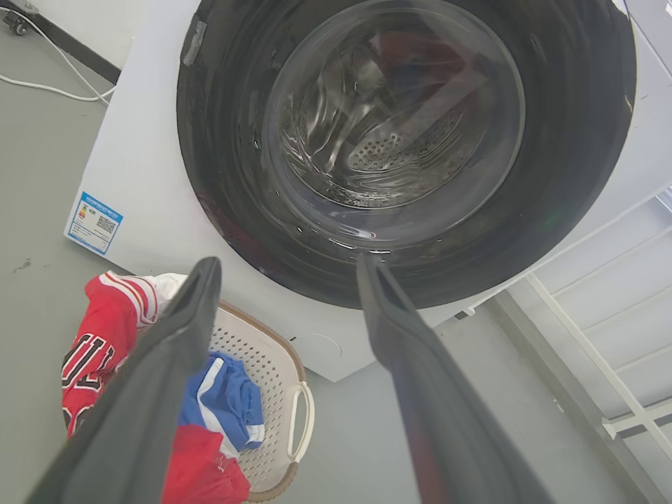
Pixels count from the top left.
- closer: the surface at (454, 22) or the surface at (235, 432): the surface at (454, 22)
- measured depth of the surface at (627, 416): 160.9 cm
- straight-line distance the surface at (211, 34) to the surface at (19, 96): 70.2 cm
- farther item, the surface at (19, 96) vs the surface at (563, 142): the surface at (19, 96)
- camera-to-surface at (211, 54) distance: 34.1 cm
